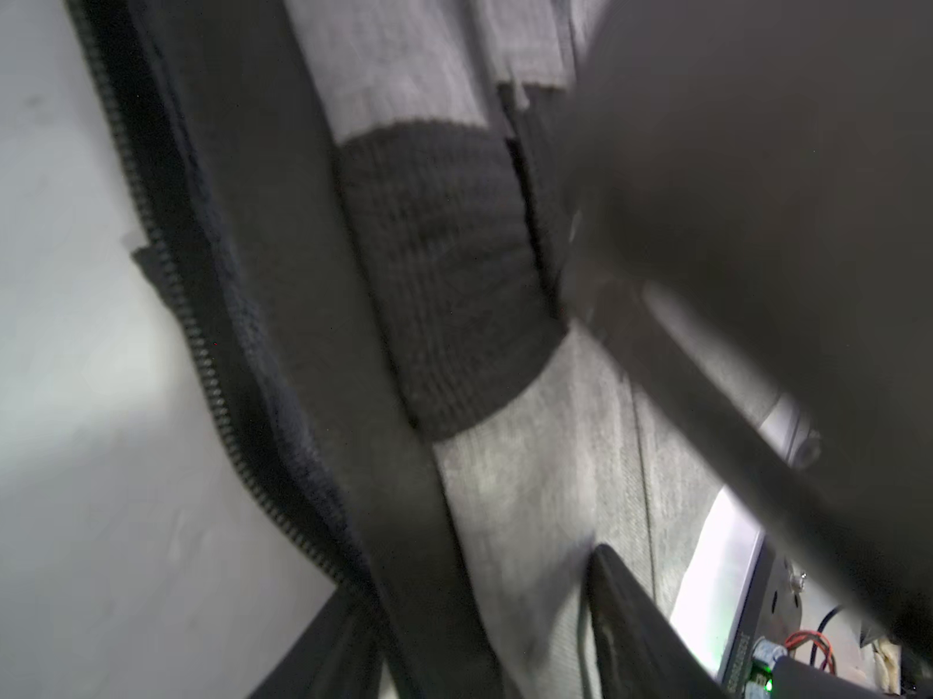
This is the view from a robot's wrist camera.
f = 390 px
- the zip camera range: 61 millimetres
- fingertip centering move for the zip: 62 millimetres left, then 98 millimetres up
